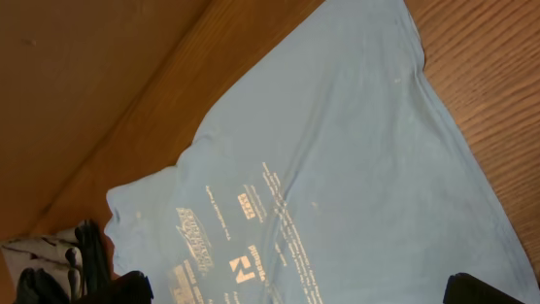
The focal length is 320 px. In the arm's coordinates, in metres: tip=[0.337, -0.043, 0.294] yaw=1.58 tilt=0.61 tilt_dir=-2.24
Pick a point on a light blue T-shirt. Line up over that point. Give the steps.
Light blue T-shirt: at (298, 237)
Going straight down, the gripper lands at: (425, 191)
Offset right in the picture ≈ -0.168 m
Offset up in the picture ≈ -0.076 m
Picture right, in the arm's axes = (cos(yaw), sin(yaw)) = (cos(1.58), sin(1.58)) = (-0.009, 1.000)
Picture up, in the arm's axes = (-sin(yaw), cos(yaw)) = (-1.000, -0.009)
Move = offset right * picture right + offset up * picture up = -0.168 * (-0.009, 1.000) + (-0.076) * (-1.000, -0.009) = (0.078, -0.167) m
Target = tip + move = (0.337, -0.043) + (0.078, -0.167) = (0.415, -0.210) m
Distance to move = sqrt(0.078^2 + (-0.167)^2) = 0.184 m
Lined up before moving (within 0.02 m)? 0.184 >= 0.02, so no
